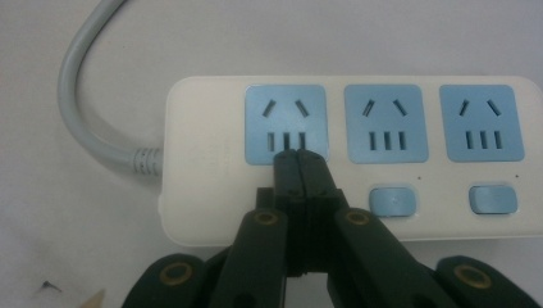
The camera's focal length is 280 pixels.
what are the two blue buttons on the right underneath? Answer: the two blue buttons are under the middle and right sockets.
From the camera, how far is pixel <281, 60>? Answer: The depth is 15.0 centimeters.
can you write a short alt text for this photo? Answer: a dark gripper reaches over a white power strip with blue sockets on a pale surface.
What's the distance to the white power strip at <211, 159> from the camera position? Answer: About 11.0 centimeters.
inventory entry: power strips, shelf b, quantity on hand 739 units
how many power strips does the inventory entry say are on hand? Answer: the entry says there are 739 units on hand.
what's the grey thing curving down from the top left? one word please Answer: cable
